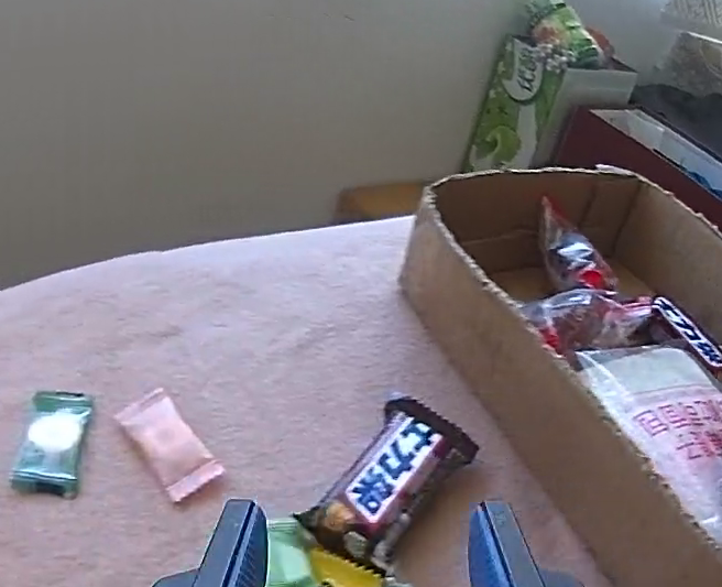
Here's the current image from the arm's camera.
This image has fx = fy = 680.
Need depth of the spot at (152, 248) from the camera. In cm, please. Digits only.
80.8
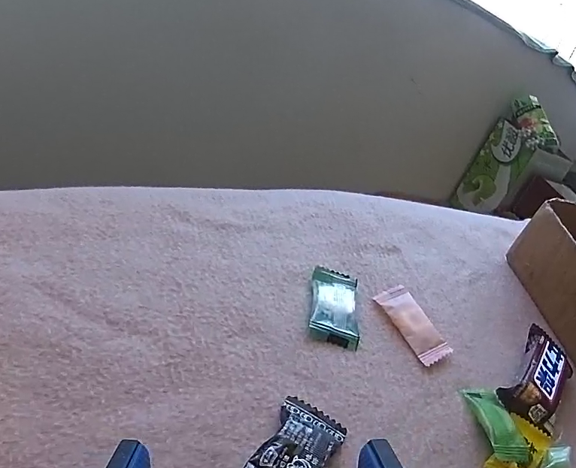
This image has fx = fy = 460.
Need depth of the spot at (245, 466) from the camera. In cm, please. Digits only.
14.0
